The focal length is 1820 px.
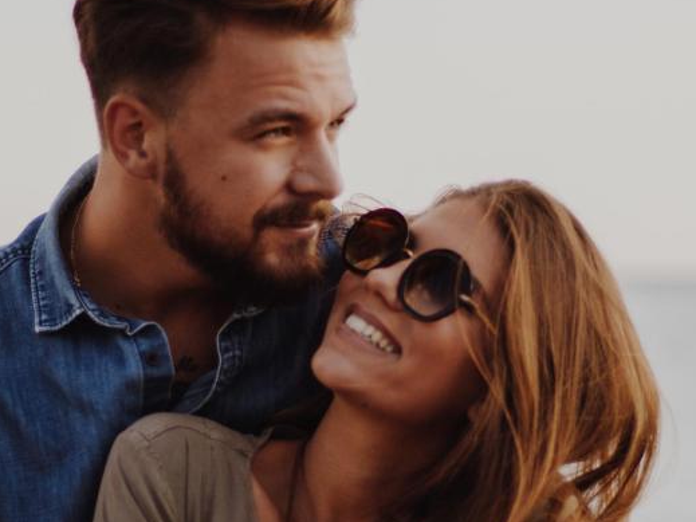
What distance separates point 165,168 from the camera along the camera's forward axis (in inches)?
107

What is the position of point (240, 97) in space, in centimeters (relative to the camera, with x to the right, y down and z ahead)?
(-16, -24, 271)

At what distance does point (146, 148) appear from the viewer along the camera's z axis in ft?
9.06

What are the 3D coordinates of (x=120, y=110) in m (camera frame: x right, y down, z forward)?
(-0.35, -0.23, 2.80)

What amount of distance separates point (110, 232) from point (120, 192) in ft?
0.21

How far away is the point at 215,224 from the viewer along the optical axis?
105 inches

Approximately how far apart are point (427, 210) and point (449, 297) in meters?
0.20

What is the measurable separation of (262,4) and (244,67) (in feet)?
0.31

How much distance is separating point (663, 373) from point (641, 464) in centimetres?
4345

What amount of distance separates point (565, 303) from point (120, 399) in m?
0.64

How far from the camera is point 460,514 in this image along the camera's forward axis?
7.92 feet

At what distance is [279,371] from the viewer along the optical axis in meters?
2.73

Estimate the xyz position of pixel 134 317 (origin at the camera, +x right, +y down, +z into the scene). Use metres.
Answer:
(-0.32, 0.08, 2.70)

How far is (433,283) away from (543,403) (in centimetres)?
22

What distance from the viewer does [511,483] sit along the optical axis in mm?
2407

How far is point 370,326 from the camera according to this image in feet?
8.14

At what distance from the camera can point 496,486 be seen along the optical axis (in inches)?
94.9

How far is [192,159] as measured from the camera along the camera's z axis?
8.88ft
